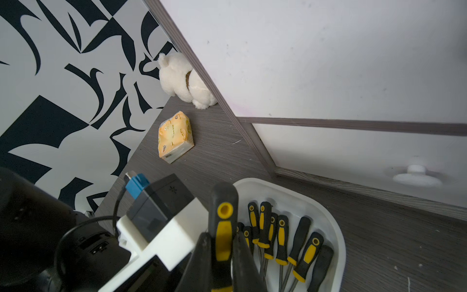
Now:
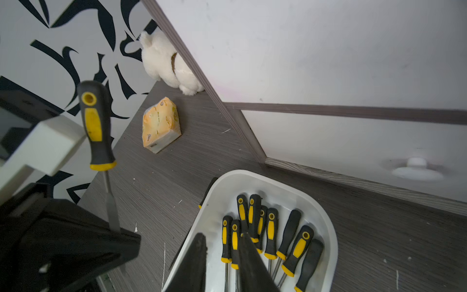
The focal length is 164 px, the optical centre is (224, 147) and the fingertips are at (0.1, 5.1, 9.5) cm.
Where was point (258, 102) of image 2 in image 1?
[267, 116]
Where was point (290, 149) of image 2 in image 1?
[298, 158]
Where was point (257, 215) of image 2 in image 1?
[267, 221]
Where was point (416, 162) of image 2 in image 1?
[415, 169]
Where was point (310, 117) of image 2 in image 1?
[314, 129]
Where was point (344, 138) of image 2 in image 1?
[347, 147]
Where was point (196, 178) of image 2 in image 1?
[208, 187]
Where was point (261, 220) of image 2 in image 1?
[271, 226]
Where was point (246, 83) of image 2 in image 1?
[257, 101]
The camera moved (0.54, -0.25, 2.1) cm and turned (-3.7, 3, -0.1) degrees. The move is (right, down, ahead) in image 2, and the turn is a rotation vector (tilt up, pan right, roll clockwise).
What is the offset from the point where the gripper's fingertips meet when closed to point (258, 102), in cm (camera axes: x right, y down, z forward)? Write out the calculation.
Same point in image 1: (267, 116)
Lens distortion: small
Without the rotation = (267, 116) rotated by (3.7, -3, 0.1) degrees = (259, 105)
Shift in y = 105 − 102 = 3 px, too small to triangulate
Depth by eye ≈ 13.3 cm
Right of the camera ≈ 2.7 cm
Down from the camera ≈ -3.4 cm
Offset = (right, down, depth) − fingertips = (2.7, -3.4, 13.3) − (0.1, 5.1, 9.5) = (2.6, -8.5, 3.8) cm
Between the fingers? no
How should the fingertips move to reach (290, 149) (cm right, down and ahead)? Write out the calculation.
Same point in image 1: (298, 158)
Lens distortion: small
Without the rotation = (298, 158) rotated by (3.7, -3, 0.1) degrees = (288, 147)
Shift in x = 288 − 290 = -2 px, too small to triangulate
Depth by eye ≈ 20.8 cm
Right of the camera = (x − centre x) × depth / focal length = (290 − 224) × 20.8 / 164 = 8.4 cm
Down from the camera = (y − centre y) × depth / focal length = (149 − 147) × 20.8 / 164 = 0.3 cm
Offset = (right, down, depth) − fingertips = (8.4, 0.3, 20.8) − (0.1, 5.1, 9.5) = (8.3, -4.8, 11.3) cm
Between the fingers? no
